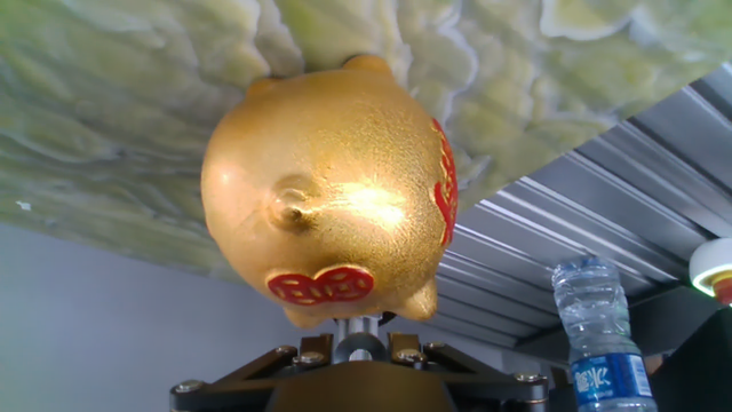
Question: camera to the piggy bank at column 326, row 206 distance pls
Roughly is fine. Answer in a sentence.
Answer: The piggy bank at column 326, row 206 appears at a camera distance of 214 millimeters.

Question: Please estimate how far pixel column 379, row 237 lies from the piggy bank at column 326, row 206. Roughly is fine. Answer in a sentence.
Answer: A straight line from pixel column 379, row 237 to the piggy bank at column 326, row 206 would be 28 millimeters long.

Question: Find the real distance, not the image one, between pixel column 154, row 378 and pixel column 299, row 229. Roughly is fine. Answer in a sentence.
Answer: The direct distance between pixel column 154, row 378 and pixel column 299, row 229 works out to 470 millimeters.

